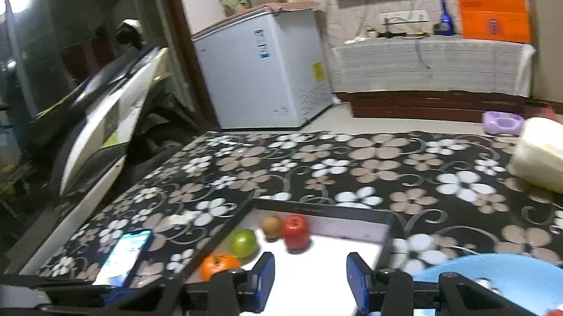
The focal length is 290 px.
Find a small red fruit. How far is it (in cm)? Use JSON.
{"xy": [296, 227], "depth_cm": 29.5}
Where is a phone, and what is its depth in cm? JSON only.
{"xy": [123, 258], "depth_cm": 34.5}
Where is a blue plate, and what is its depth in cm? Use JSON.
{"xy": [539, 286], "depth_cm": 16.7}
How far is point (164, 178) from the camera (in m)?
0.588
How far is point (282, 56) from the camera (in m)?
1.696
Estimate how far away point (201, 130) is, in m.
1.461
